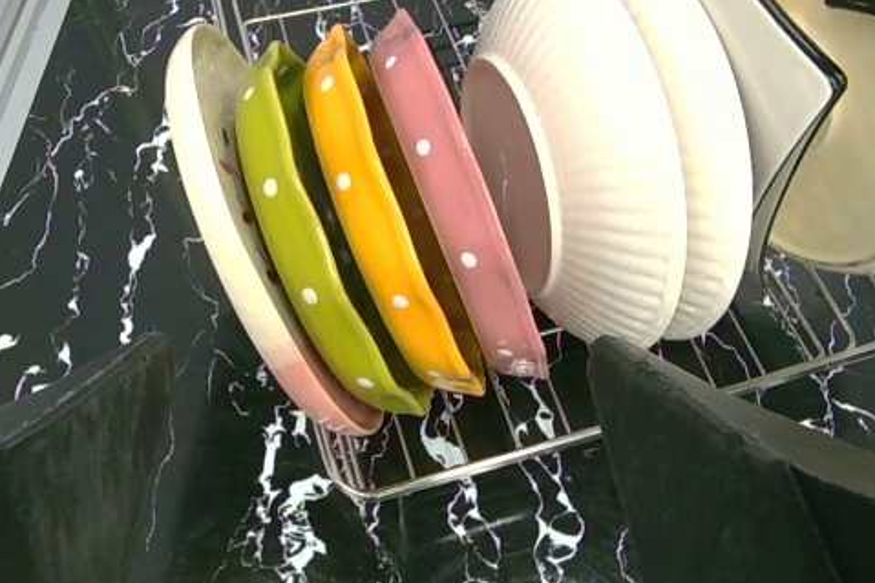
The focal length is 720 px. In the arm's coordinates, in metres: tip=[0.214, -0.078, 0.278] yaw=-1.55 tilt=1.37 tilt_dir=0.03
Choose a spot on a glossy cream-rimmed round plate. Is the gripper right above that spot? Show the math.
Glossy cream-rimmed round plate: at (198, 63)
Going straight down, the gripper lands at: (396, 544)
Offset right in the picture: about -0.083 m
Offset up in the picture: about 0.157 m
Picture right, in the arm's axes = (cos(yaw), sin(yaw)) = (cos(-1.55), sin(-1.55)) = (0.021, -1.000)
Picture up, in the arm's axes = (-sin(yaw), cos(yaw)) = (1.000, 0.021)
Move = offset right * picture right + offset up * picture up = -0.083 * (0.021, -1.000) + 0.157 * (1.000, 0.021) = (0.155, 0.086) m
Target = tip + move = (0.214, -0.078) + (0.155, 0.086) = (0.369, 0.008) m
Length of the move = sqrt(0.155^2 + 0.086^2) = 0.177 m
Lined up (within 0.02 m)? 0.177 >= 0.02, so no
